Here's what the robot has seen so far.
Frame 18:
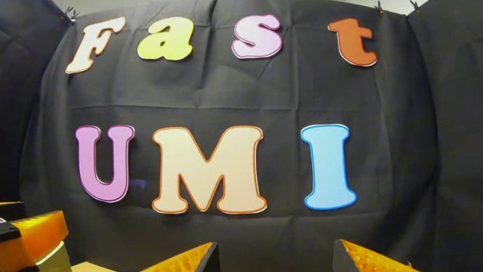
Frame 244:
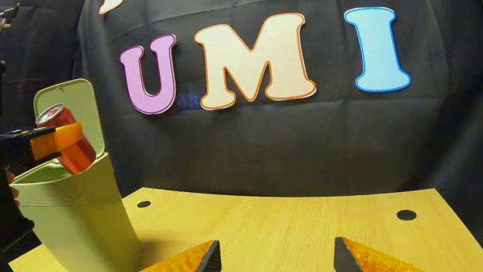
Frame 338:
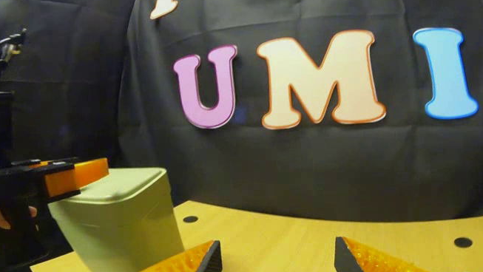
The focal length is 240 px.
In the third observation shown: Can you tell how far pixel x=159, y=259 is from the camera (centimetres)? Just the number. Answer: 33.2
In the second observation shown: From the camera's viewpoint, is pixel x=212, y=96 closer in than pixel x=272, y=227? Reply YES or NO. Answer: NO
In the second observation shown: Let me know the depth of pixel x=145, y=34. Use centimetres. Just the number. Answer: 78.6
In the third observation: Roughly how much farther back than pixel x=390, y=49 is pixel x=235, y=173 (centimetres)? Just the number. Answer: 28.3
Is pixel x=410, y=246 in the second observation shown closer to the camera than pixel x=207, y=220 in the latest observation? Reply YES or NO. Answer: YES
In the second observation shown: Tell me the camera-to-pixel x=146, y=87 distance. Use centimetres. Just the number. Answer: 81.7
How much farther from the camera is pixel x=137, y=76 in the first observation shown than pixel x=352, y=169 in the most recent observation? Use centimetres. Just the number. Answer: 19.6
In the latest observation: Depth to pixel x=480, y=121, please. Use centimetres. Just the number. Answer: 39.6
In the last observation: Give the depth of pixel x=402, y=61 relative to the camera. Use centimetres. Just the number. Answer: 50.8
